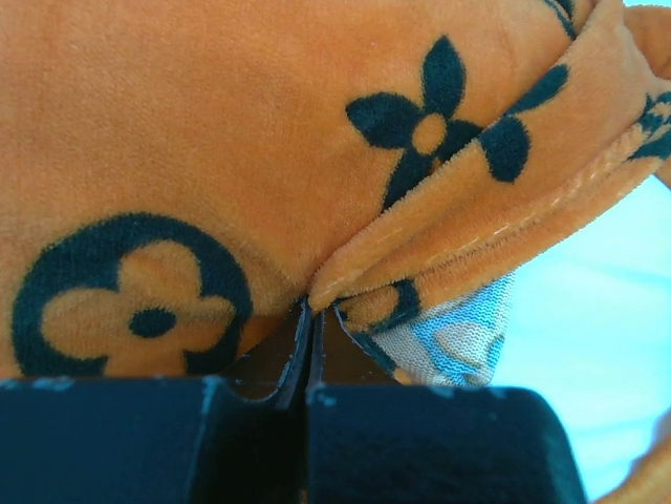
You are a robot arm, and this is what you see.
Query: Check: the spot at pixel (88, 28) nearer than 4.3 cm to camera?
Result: No
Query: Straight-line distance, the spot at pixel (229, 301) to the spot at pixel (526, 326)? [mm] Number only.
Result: 105
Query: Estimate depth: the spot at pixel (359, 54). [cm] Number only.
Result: 10.8
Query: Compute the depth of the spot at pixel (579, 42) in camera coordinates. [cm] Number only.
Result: 13.4
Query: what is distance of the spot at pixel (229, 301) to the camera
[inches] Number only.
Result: 4.2
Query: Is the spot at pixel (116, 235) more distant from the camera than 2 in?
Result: Yes
